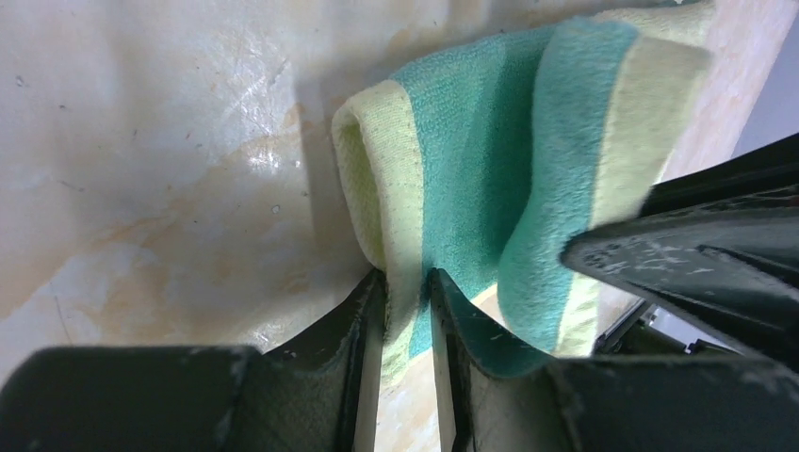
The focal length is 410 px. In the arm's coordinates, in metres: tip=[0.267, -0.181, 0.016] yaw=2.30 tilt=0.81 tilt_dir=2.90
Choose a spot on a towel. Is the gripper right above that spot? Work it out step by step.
Towel: at (503, 146)
Where the gripper would land: (406, 278)
Gap right in the image ≈ 0.032 m
Gap up in the image ≈ 0.046 m
Image right, in the arm's axes = (cos(yaw), sin(yaw)) = (cos(2.30), sin(2.30)) = (-0.666, 0.746)
Image up, in the arm's axes = (-sin(yaw), cos(yaw)) = (-0.746, -0.666)
Move = gap right × image right + gap up × image up = 0.032 × (-0.666, 0.746) + 0.046 × (-0.746, -0.666) = (-0.056, -0.007) m
New position = tip + move = (0.267, -0.181) + (-0.056, -0.007) = (0.211, -0.188) m
Length of the move = √((-0.056)² + (-0.007)²) = 0.056 m
Lined up (within 0.02 m)? 0.056 ≥ 0.02, so no
